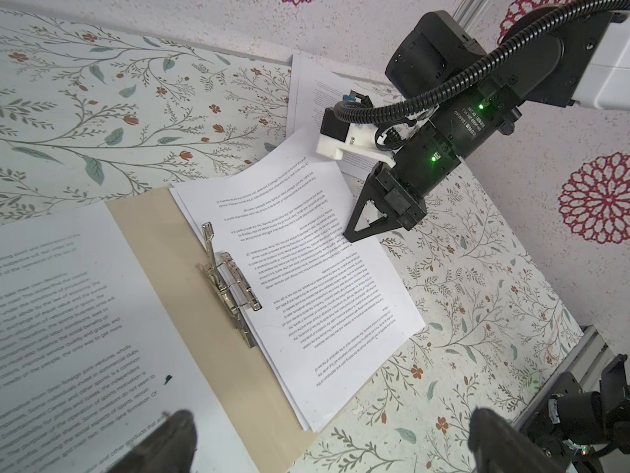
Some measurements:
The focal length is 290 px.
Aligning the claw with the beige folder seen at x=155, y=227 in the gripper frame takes 19.2 cm to the left and 2.5 cm down.
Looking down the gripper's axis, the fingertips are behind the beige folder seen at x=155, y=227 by 23.8 cm.
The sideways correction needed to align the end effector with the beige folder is 19.2 cm to the left.
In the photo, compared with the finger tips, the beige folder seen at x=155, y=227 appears higher.
